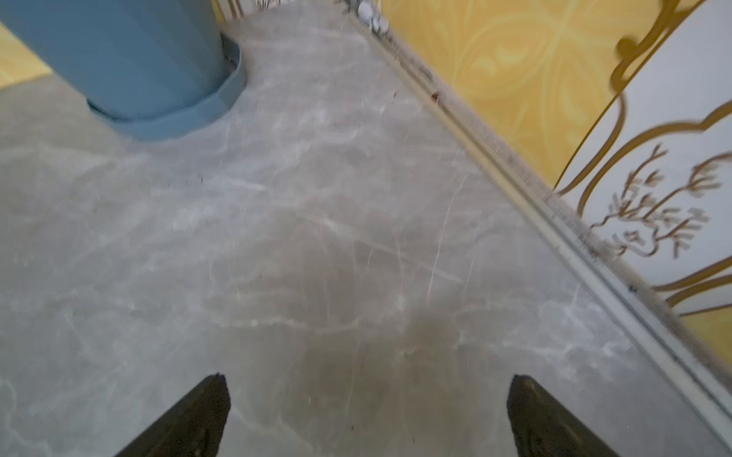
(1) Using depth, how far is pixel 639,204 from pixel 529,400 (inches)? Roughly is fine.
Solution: 8 in
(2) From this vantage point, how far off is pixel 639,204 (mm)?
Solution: 216 mm
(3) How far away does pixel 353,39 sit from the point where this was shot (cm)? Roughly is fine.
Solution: 32 cm
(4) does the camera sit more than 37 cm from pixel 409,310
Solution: no
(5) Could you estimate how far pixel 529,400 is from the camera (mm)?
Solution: 84 mm
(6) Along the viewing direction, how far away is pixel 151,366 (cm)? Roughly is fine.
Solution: 16 cm
